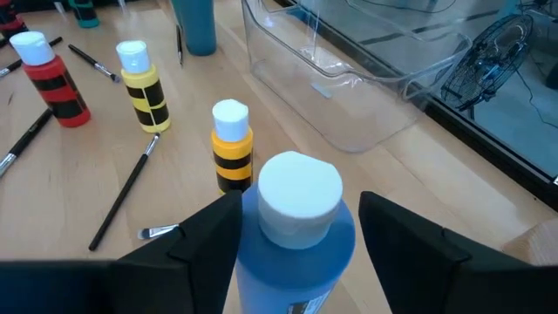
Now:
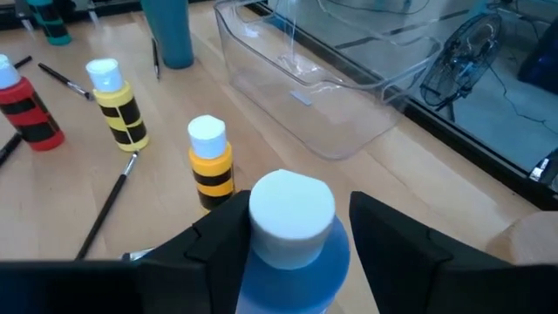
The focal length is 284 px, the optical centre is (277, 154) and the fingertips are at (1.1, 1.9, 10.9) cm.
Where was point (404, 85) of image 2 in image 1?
[426, 82]
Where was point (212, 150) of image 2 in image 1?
[234, 133]
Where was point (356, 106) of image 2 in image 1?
[376, 102]
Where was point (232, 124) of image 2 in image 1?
[252, 111]
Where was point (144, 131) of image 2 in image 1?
[166, 114]
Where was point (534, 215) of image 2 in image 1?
[554, 220]
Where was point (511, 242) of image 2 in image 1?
[529, 245]
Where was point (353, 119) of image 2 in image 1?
[373, 115]
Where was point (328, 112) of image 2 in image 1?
[348, 106]
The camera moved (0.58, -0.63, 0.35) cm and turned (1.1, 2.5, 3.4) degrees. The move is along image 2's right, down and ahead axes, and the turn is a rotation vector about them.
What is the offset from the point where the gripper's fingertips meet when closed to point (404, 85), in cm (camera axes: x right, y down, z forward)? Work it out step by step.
In image 1: (426, 82)
Lens distortion: small
With the camera's turn undone = (426, 82) rotated by (-1.1, -2.5, -3.4) degrees = (406, 81)
Parallax in y = 81 − 85 = -4 px, too small to triangulate
Estimated depth ≈ 30.0 cm
Right of the camera = (x − centre x) × depth ÷ focal length = (404 − 277) × 30.0 ÷ 284 = 13.4 cm
Down from the camera = (y − centre y) × depth ÷ focal length = (85 − 154) × 30.0 ÷ 284 = -7.3 cm
From the fingertips = (right, down, depth) − fingertips = (13.4, -7.3, 30.0) − (1.1, 1.9, 10.9) = (12.3, -9.2, 19.1) cm
If I closed now, would that point be between the fingertips? no
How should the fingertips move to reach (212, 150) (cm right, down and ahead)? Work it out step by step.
In image 1: (234, 133)
Lens distortion: small
With the camera's turn undone = (234, 133) rotated by (-1.1, -2.5, -3.4) degrees = (220, 141)
Parallax in y = 141 − 150 = -9 px, too small to triangulate
Estimated depth ≈ 20.8 cm
Right of the camera = (x − centre x) × depth ÷ focal length = (212 − 277) × 20.8 ÷ 284 = -4.8 cm
Down from the camera = (y − centre y) × depth ÷ focal length = (150 − 154) × 20.8 ÷ 284 = -0.3 cm
From the fingertips = (right, down, depth) − fingertips = (-4.8, -0.3, 20.8) − (1.1, 1.9, 10.9) = (-5.9, -2.2, 9.9) cm
If I closed now, would that point be between the fingertips? no
